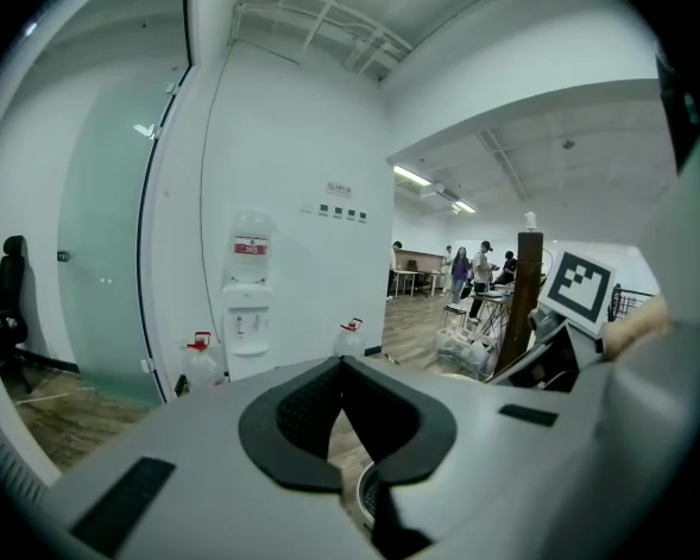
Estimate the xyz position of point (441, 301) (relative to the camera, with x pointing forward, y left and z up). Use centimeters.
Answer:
(454.9, -246.4, -58.2)

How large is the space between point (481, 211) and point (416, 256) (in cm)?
253.4

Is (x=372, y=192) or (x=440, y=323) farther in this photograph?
(x=440, y=323)

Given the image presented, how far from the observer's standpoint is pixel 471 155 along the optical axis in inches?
104.81

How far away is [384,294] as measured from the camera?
1.81 metres

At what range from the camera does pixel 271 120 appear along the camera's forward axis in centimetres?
101.0

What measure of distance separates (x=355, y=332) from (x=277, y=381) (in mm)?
1425

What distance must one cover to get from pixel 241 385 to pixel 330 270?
1406mm

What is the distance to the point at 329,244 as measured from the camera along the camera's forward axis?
142.3 centimetres

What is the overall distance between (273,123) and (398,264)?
391.7 cm

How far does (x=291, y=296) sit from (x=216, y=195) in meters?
0.89

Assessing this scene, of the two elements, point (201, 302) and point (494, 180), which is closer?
point (201, 302)

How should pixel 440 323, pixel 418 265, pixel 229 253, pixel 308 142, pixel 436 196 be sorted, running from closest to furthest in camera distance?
pixel 229 253 < pixel 308 142 < pixel 440 323 < pixel 436 196 < pixel 418 265

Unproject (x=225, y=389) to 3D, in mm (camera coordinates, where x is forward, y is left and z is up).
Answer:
(63, 55, -50)

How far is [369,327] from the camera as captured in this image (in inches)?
69.88

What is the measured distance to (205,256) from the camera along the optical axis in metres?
0.97

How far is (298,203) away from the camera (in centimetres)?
124.5

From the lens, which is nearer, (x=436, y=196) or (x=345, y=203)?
(x=345, y=203)

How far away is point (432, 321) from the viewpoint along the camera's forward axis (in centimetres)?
302.0

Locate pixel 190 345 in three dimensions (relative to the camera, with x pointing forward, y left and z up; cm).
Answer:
(80.3, 92.7, -39.1)

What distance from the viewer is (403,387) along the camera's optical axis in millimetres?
72

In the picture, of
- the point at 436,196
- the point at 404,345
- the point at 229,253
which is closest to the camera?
the point at 229,253

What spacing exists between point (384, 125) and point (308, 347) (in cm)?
233.0
